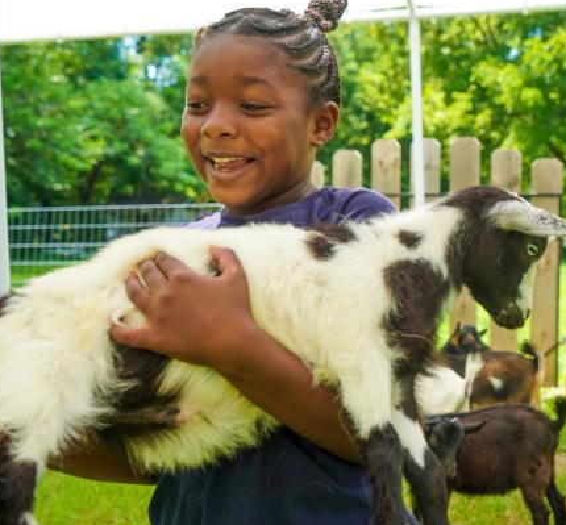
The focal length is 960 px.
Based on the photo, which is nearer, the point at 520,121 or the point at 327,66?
the point at 327,66

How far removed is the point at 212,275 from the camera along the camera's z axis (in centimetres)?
195

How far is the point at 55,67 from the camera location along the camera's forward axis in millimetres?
27402

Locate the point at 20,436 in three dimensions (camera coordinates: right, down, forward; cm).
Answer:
(-47, 31, 173)

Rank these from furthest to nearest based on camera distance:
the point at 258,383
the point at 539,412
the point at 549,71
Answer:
the point at 549,71 > the point at 539,412 > the point at 258,383

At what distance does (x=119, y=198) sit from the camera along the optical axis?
29.2 m

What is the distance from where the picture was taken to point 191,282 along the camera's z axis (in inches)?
73.3

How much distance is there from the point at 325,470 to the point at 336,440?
140 millimetres

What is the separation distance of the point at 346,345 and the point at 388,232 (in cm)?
33

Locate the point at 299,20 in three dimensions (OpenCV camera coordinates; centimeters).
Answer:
(4, -59, 233)

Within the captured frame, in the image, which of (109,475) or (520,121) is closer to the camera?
(109,475)

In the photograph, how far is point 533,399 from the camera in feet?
22.4

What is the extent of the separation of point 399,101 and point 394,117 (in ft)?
2.34

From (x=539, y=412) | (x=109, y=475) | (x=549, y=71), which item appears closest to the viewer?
(x=109, y=475)

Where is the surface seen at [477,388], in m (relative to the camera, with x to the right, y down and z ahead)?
(1.33, 0.86, 6.64)

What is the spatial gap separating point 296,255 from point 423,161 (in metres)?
5.41

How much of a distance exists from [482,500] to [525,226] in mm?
4270

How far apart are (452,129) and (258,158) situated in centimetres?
2549

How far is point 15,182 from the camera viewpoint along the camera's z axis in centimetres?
2444

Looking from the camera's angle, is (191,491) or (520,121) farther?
(520,121)

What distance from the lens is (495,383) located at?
6649mm

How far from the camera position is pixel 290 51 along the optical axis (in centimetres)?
223

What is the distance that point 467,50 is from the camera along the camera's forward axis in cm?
2955
